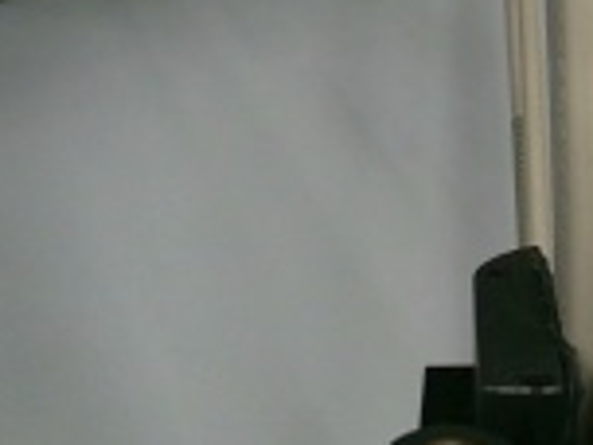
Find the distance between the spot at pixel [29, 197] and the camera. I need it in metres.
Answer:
0.281 metres from the camera.
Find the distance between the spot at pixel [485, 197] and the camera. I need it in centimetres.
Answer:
25.4 centimetres, roughly.
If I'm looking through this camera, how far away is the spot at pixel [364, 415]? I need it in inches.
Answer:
Depth: 8.4 inches.
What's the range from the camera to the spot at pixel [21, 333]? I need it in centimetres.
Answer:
Roughly 24.7 centimetres from the viewpoint.
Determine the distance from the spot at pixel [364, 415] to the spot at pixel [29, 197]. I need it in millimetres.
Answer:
Around 129 millimetres, point to point.
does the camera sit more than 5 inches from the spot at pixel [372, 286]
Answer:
Yes.
